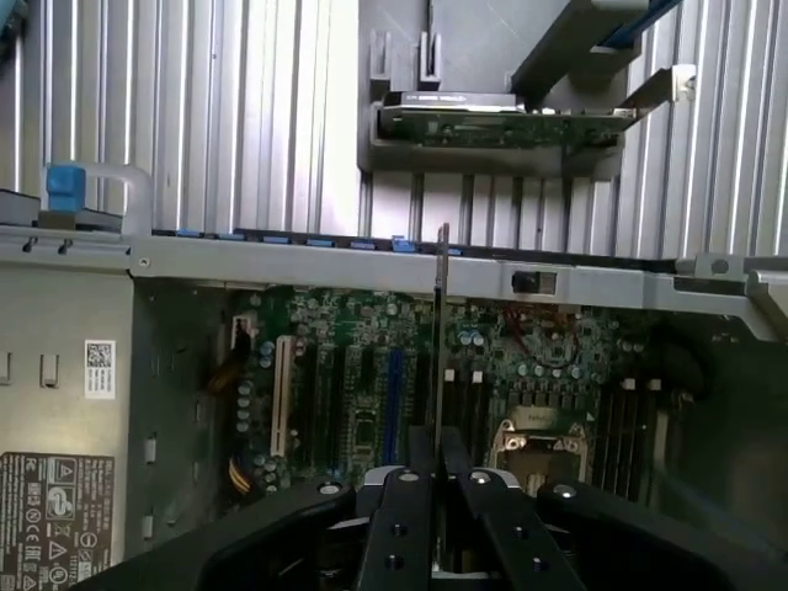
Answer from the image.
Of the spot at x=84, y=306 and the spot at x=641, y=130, the spot at x=84, y=306 is higher.
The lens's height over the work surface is three hundred seventy-eight millimetres.
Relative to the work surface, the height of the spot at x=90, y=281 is one hundred sixty-five millimetres.
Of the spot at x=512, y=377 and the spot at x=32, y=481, the spot at x=512, y=377 is lower.
